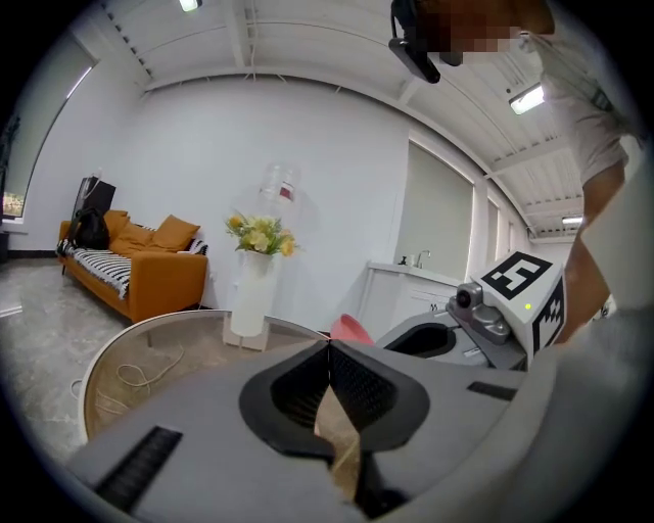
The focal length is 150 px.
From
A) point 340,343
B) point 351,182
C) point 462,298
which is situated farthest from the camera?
point 351,182

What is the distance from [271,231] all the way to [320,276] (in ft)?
3.137

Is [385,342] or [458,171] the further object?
[458,171]

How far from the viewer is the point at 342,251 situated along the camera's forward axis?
136.0cm

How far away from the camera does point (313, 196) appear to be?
130.6 cm

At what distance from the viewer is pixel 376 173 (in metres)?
1.405

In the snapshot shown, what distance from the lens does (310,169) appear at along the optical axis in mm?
1294

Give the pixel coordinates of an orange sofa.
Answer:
(153, 266)

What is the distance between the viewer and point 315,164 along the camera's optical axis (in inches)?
51.23

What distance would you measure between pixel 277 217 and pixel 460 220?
7.912 ft

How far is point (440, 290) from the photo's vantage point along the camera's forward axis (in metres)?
1.001

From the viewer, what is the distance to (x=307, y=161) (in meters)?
1.288

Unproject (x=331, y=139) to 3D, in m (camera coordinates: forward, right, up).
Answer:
(1.320, 0.040, 1.231)

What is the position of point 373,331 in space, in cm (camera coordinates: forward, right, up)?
(111.1, 35.5, -54.4)

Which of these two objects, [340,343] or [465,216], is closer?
[340,343]

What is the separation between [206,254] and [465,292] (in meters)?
1.585

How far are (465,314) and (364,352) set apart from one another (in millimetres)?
118

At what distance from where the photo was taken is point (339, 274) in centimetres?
135.9
